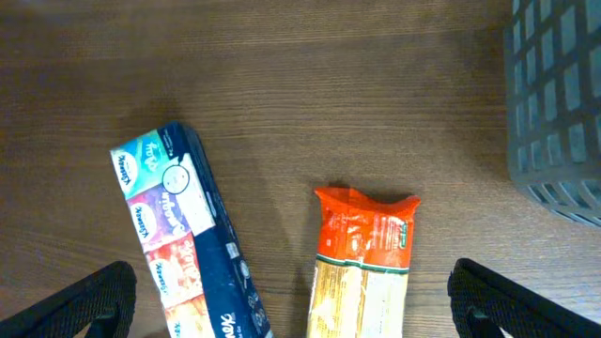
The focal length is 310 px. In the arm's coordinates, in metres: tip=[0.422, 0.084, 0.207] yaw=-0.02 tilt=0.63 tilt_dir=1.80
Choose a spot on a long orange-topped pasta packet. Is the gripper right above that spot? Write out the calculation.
Long orange-topped pasta packet: at (366, 238)
Spot straight below the gripper: (335, 237)
Gap right in the image ≈ 0.027 m
Gap up in the image ≈ 0.001 m
Image right, in the arm's axes = (cos(yaw), sin(yaw)) = (cos(-0.02), sin(-0.02)) = (1.000, -0.020)
Image up, in the arm's axes = (-sin(yaw), cos(yaw)) = (0.020, 1.000)
Move = gap right × image right + gap up × image up = 0.027 × (1.000, -0.020) + 0.001 × (0.020, 1.000) = (0.027, 0.000) m
New position = tip + move = (0.422, 0.084) + (0.027, 0.000) = (0.449, 0.084) m
Length of the move = √(0.027² + 0.000²) = 0.027 m
Lined up (within 0.02 m)? 0.027 ≥ 0.02, so no
